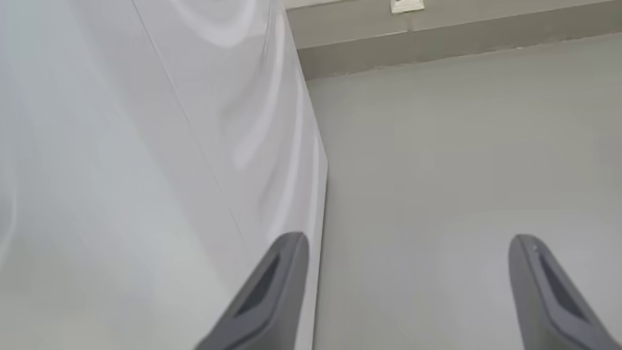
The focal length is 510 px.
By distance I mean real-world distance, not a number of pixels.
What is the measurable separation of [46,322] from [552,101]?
2.700ft

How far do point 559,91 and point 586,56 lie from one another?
147 mm

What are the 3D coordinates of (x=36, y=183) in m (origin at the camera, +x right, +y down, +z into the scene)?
(-0.170, 0.007, 0.349)

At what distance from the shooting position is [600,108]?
832 mm

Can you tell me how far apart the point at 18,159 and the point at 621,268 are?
0.618 meters

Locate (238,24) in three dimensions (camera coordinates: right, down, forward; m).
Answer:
(-0.066, -0.138, 0.499)

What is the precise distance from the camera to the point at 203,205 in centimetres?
38.4

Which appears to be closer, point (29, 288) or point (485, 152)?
point (29, 288)

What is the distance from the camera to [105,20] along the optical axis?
0.296 metres

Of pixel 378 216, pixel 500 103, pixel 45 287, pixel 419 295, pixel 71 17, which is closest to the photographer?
pixel 71 17

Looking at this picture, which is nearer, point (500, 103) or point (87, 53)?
point (87, 53)

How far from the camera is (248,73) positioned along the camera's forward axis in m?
0.514

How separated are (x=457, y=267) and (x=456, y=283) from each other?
0.085ft

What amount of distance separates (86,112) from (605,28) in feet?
3.427

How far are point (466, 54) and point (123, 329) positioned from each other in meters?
0.892

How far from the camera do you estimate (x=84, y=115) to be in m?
0.316

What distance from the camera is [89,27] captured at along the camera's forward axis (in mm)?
285

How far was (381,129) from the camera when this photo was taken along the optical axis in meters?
0.959

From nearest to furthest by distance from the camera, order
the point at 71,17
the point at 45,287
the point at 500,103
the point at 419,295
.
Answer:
the point at 71,17, the point at 45,287, the point at 419,295, the point at 500,103

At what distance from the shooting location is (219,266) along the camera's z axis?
401mm

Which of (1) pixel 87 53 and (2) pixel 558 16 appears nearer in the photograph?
(1) pixel 87 53

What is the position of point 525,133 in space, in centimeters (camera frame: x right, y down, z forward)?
(35.9, -7.2, 83.1)

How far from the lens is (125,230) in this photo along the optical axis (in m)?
0.370
